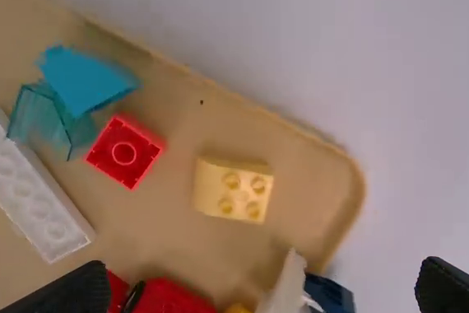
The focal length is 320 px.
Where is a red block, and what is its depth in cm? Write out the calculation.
Pixel: (126, 151)
Opposite edges: (100, 134), (149, 167)
Apparent size = √((149 − 100)² + (167 − 134)²) = 59 px
Physical size ≈ 3.2 cm
Distance = focal length × physical size / apparent size = 320 × 3.2 / 59 = 17.4 cm
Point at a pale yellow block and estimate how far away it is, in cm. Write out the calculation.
Pixel: (233, 191)
Opposite edges: (194, 183), (270, 195)
Apparent size = √((270 − 194)² + (195 − 183)²) = 77 px
Physical size ≈ 4.7 cm
Distance = focal length × physical size / apparent size = 320 × 4.7 / 77 = 19.5 cm
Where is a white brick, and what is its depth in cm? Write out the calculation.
Pixel: (38, 198)
Opposite edges: (0, 208), (47, 171)
Apparent size = √((47 − 0)² + (208 − 171)²) = 60 px
Physical size ≈ 3.7 cm
Distance = focal length × physical size / apparent size = 320 × 3.7 / 60 = 19.7 cm
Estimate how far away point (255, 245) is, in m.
0.229
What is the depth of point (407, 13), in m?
0.197
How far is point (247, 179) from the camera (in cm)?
19.7
